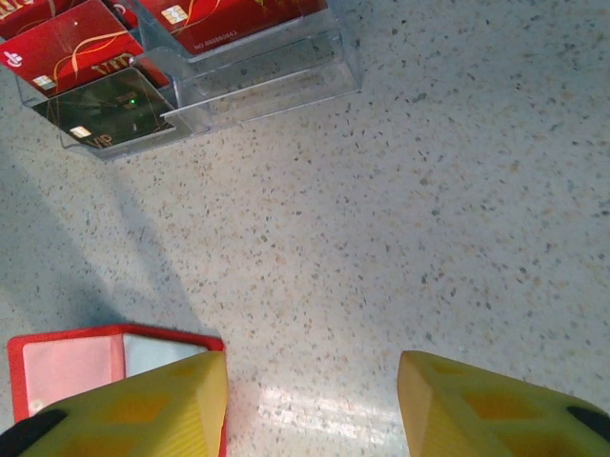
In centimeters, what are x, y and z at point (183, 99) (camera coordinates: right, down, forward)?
(-7.5, -8.1, 22.6)

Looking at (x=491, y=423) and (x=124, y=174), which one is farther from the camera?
(x=124, y=174)

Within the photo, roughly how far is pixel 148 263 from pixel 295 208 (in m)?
0.123

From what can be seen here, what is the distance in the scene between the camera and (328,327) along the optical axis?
224mm

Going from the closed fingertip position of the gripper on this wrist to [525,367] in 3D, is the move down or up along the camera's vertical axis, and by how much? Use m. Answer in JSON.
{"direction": "down", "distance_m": 0.034}

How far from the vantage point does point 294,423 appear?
237mm

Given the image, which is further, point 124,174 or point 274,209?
point 124,174

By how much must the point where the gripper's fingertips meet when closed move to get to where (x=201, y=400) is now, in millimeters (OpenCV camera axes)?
(-22, -1, -19)

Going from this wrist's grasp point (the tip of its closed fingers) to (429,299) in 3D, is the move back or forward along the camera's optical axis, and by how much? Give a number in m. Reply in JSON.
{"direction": "forward", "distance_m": 0.109}

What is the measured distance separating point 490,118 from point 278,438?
0.749 feet

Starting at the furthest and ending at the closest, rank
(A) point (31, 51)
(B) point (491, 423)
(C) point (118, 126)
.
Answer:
1. (C) point (118, 126)
2. (A) point (31, 51)
3. (B) point (491, 423)

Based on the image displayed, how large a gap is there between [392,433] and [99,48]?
0.271 m

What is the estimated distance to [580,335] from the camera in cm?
17.8

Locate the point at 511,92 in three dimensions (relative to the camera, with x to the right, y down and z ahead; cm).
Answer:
(10.0, -6.8, 18.1)

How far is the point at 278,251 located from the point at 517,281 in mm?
132

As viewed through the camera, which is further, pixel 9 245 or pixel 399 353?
pixel 9 245

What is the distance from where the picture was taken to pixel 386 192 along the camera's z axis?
206 millimetres

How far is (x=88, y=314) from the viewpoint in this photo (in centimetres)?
29.6

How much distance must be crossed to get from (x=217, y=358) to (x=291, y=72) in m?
0.184

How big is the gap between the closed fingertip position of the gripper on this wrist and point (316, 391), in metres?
0.151

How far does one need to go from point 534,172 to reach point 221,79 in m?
0.188

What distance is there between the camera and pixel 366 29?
0.204 m

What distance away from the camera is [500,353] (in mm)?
191

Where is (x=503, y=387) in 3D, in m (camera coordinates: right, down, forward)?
(0.037, 0.029, 0.070)

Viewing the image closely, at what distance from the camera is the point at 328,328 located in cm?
22.4

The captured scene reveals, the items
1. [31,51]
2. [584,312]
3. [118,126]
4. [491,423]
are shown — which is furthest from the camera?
[118,126]

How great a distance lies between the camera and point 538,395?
0.218 feet
